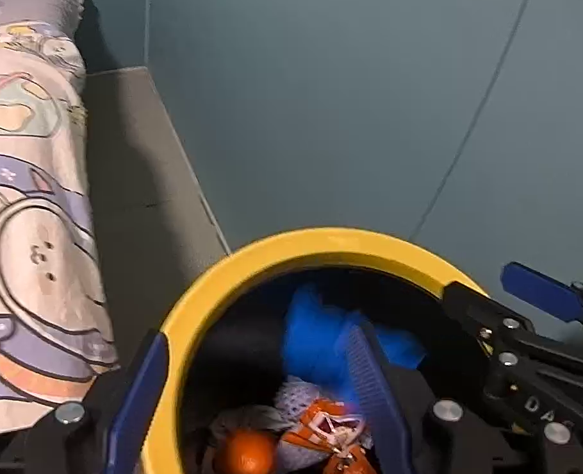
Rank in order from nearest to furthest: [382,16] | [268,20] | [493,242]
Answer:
[493,242], [382,16], [268,20]

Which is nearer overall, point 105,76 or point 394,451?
point 394,451

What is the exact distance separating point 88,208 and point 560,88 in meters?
0.453

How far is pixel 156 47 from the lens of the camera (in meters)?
1.309

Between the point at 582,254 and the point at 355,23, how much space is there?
32.4 centimetres

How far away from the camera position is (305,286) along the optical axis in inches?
11.83

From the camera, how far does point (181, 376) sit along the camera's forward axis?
0.203m

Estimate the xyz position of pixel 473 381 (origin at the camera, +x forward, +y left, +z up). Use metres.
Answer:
(0.283, -0.151, -0.117)

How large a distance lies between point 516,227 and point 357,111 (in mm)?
228

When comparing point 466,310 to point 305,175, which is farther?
point 305,175

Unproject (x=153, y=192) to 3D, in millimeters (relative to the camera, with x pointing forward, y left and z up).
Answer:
(1042, 381, 125)

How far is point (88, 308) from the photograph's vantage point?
298 mm

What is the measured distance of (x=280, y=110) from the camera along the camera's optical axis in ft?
1.929

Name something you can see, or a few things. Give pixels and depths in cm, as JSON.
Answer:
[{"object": "teal wall", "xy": [385, 57], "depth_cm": 36.6}, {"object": "orange wrapper", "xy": [336, 469], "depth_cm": 31.8}]

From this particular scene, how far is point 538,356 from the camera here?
12.3 centimetres

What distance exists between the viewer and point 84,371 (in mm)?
244

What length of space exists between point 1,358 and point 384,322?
0.299m

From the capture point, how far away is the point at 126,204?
994mm
